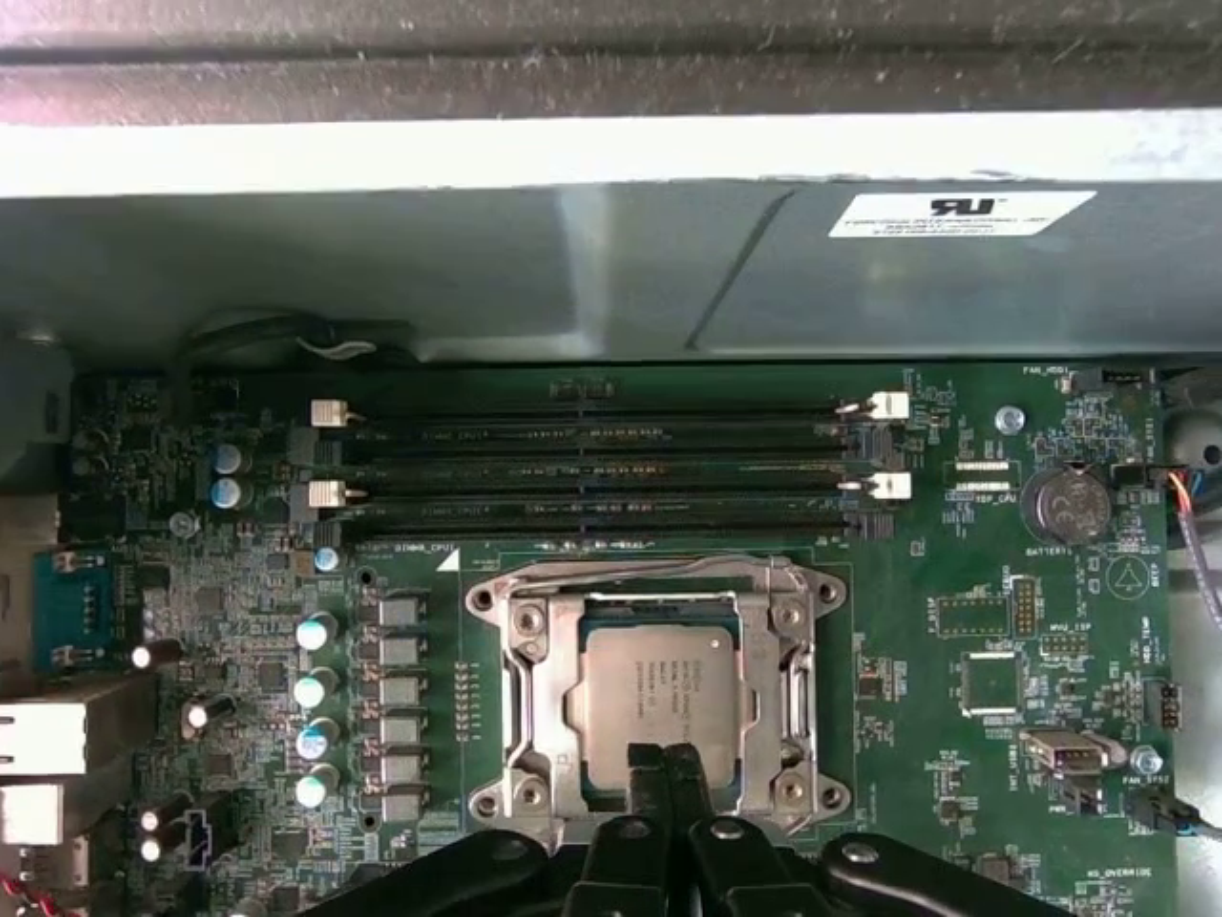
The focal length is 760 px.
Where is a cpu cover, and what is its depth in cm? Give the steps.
Position in the image: (652, 587)
Endpoints: (502, 703), (817, 700)
Span in the image = √((817 − 502)² + (703 − 700)²) = 315 px
Actual span ≈ 8.4 cm
Depth = focal length × actual span / span in the image = 760 × 8.4 / 315 = 20.3 cm
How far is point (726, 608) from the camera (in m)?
0.203
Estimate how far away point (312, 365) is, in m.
0.204
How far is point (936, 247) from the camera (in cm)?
11.6
